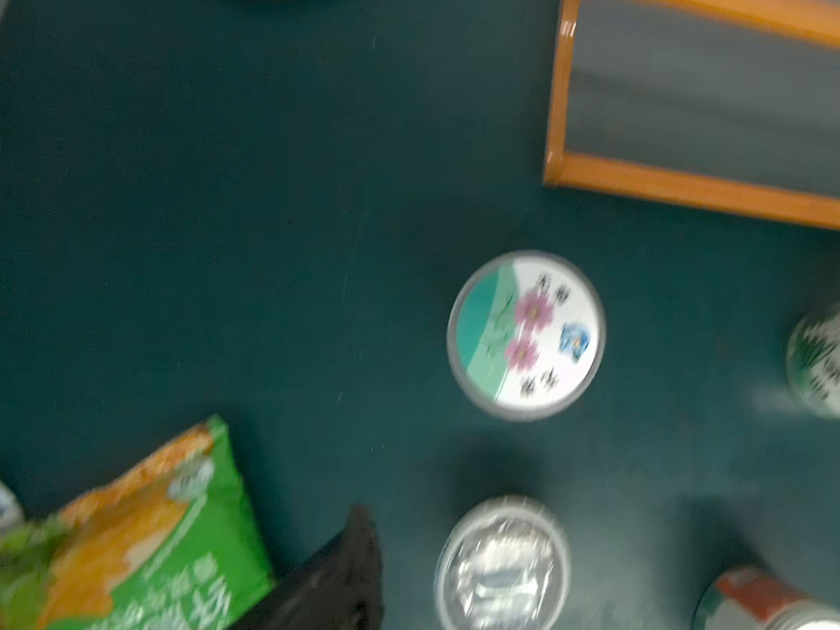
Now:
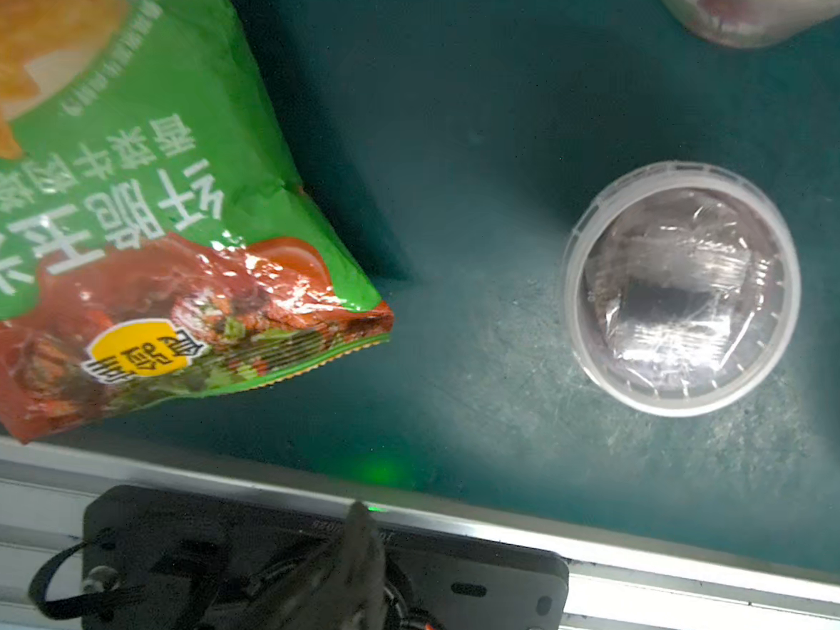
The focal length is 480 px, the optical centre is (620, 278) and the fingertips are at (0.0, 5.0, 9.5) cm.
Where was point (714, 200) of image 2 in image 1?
[509, 519]
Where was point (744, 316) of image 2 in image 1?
[543, 577]
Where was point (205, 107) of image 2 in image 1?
[224, 544]
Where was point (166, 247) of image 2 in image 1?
out of view
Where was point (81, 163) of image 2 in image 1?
[146, 601]
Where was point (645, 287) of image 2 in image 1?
[484, 577]
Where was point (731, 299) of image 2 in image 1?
[533, 569]
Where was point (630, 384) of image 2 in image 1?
out of view
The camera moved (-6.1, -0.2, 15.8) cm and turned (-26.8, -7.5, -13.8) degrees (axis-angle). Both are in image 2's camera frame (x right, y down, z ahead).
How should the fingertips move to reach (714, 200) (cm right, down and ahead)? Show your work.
Same point in image 1: (509, 519)
Lens distortion: small
With the camera's turn undone = (509, 519) rotated by (26.8, 7.5, 13.8) degrees = (559, 255)
Parallax in x = 559 - 714 = -155 px
Pixels from centre = 559 - 620 = -61 px
Depth = (focal length * move right - pixels from centre * move ahead) / parallax = (480 * (-6.1) - (-61) * 15.8) / (-155) = (-2928 - (-963.8)) / (-155) = -1964.2 / (-155) = 12.7 cm
Right of the camera ≈ 2.5 cm
Down from the camera ≈ -1.9 cm
From the fingertips = (right, down, depth) - fingertips = (2.5, -1.9, 12.7) - (0.0, 5.0, 9.5) = (2.5, -6.9, 3.2) cm
Between the fingers? no
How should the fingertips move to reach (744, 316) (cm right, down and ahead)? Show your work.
Same point in image 1: (543, 577)
Lens distortion: small
With the camera's turn undone = (543, 577) rotated by (26.8, 7.5, 13.8) degrees = (580, 305)
Parallax in x = 580 - 744 = -164 px
Pixels from centre = 580 - 620 = -40 px
Depth = (focal length * move right - pixels from centre * move ahead) / parallax = (480 * (-6.1) - (-40) * 15.8) / (-164) = (-2928 - (-632)) / (-164) = -2296 / (-164) = 14.0 cm
Right of the camera = (x - centre x) * depth / focal length = (744 - 620) * 14.0 / 480 = 3.6 cm
Down from the camera = (y - centre y) * depth / focal length = (316 - 278) * 14.0 / 480 = 1.1 cm
From the fingertips = (right, down, depth) - fingertips = (3.6, 1.1, 14.0) - (0.0, 5.0, 9.5) = (3.6, -3.9, 4.5) cm
Between the fingers? no
